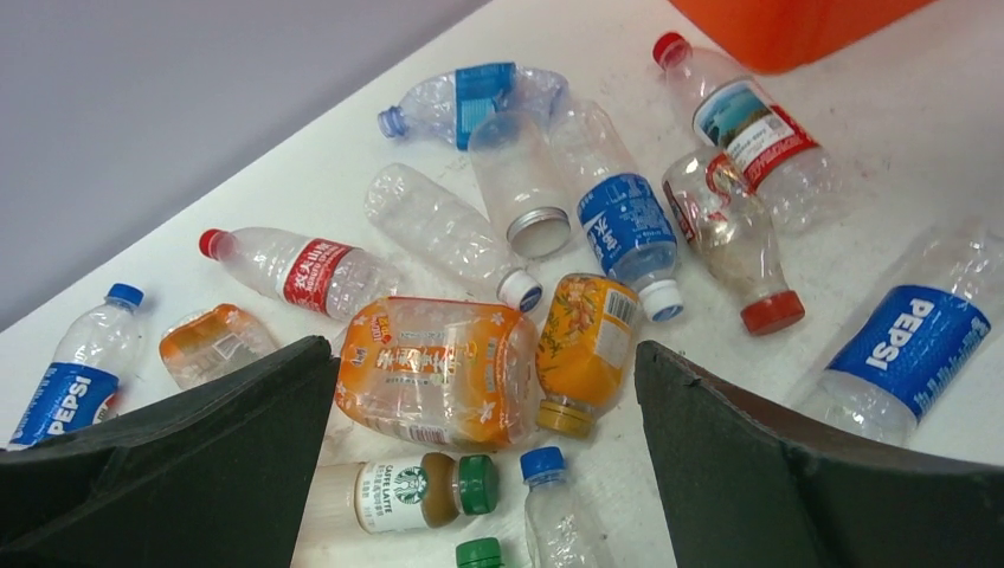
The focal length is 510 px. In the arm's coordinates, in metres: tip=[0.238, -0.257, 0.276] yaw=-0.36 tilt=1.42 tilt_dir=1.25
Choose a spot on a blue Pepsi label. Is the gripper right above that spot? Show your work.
Blue Pepsi label: pixel (925, 330)
Going straight down, the gripper lands at: (571, 486)
Error right in the picture ≈ 0.223 m
Error up in the picture ≈ 0.074 m
Picture right, in the arm's axes = (cos(yaw), sin(yaw)) = (cos(-0.36), sin(-0.36)) = (0.936, -0.352)
Picture up, in the arm's axes = (-sin(yaw), cos(yaw)) = (0.352, 0.936)
Move = error right · picture right + error up · picture up = 0.223 · (0.936, -0.352) + 0.074 · (0.352, 0.936) = (0.235, -0.009) m
Target = tip + move = (0.238, -0.257) + (0.235, -0.009) = (0.473, -0.266) m
Length of the move = √(0.235² + (-0.009)²) = 0.235 m
Lined up (within 0.02 m)? 0.235 ≥ 0.02, so no
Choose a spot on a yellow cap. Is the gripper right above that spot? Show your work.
Yellow cap: pixel (559, 417)
Going straight down, the gripper lands at: (571, 486)
Error right in the picture ≈ -0.003 m
Error up in the picture ≈ 0.043 m
Picture right, in the arm's axes = (cos(yaw), sin(yaw)) = (cos(-0.36), sin(-0.36)) = (0.936, -0.352)
Picture up, in the arm's axes = (-sin(yaw), cos(yaw)) = (0.352, 0.936)
Move = error right · picture right + error up · picture up = -0.003 · (0.936, -0.352) + 0.043 · (0.352, 0.936) = (0.012, 0.041) m
Target = tip + move = (0.238, -0.257) + (0.012, 0.041) = (0.250, -0.216) m
Length of the move = √(0.012² + 0.041²) = 0.043 m
Lined up (within 0.02 m)? 0.043 ≥ 0.02, so no
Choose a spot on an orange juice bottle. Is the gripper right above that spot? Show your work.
Orange juice bottle: pixel (584, 346)
Going straight down, the gripper lands at: (571, 486)
Error right in the picture ≈ 0.019 m
Error up in the picture ≈ 0.087 m
Picture right, in the arm's axes = (cos(yaw), sin(yaw)) = (cos(-0.36), sin(-0.36)) = (0.936, -0.352)
Picture up, in the arm's axes = (-sin(yaw), cos(yaw)) = (0.352, 0.936)
Move = error right · picture right + error up · picture up = 0.019 · (0.936, -0.352) + 0.087 · (0.352, 0.936) = (0.048, 0.075) m
Target = tip + move = (0.238, -0.257) + (0.048, 0.075) = (0.286, -0.182) m
Length of the move = √(0.048² + 0.075²) = 0.089 m
Lined up (within 0.02 m)? 0.089 ≥ 0.02, so no
